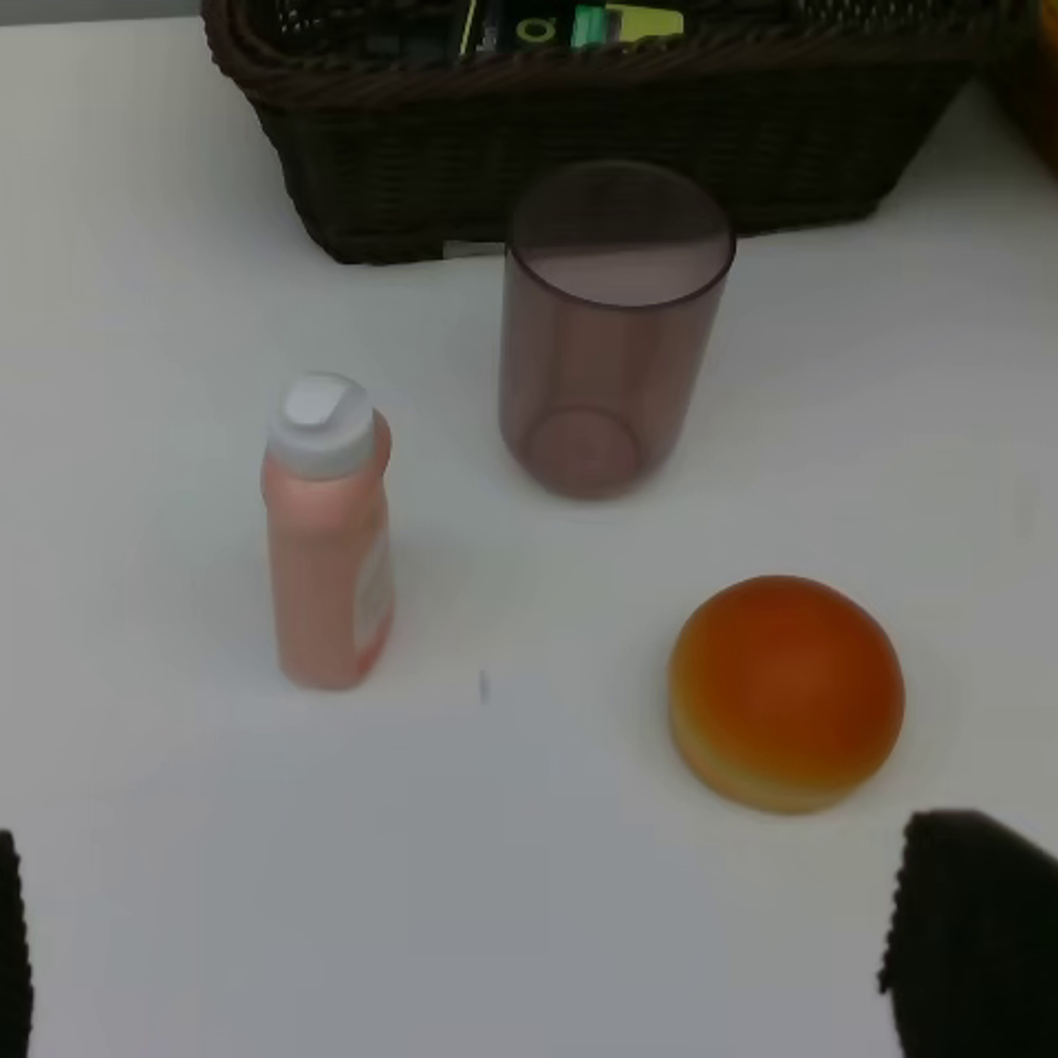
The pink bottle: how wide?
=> I'd estimate 3.5 cm.
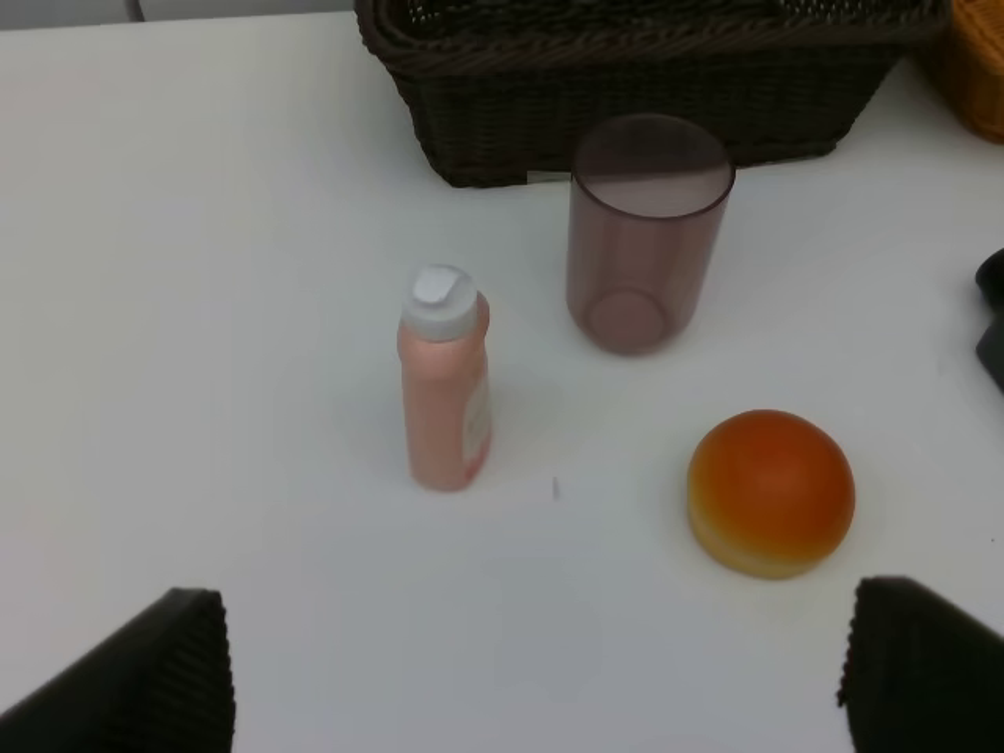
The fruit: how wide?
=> I'd estimate 6.5 cm.
